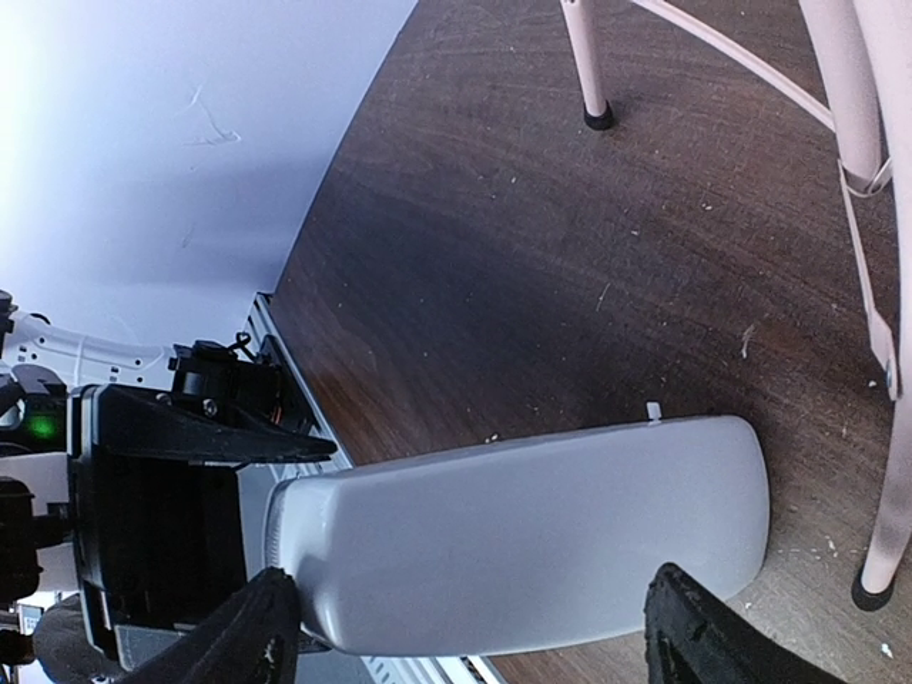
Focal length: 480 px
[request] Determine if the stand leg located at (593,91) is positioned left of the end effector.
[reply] no
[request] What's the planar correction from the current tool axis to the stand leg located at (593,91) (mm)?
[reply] Move the gripper 73 millimetres right and 118 millimetres up.
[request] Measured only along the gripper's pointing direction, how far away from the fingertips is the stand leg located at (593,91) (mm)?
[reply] About 222 millimetres along the axis.
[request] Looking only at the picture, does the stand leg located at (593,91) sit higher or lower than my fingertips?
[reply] The stand leg located at (593,91) is higher in the picture.
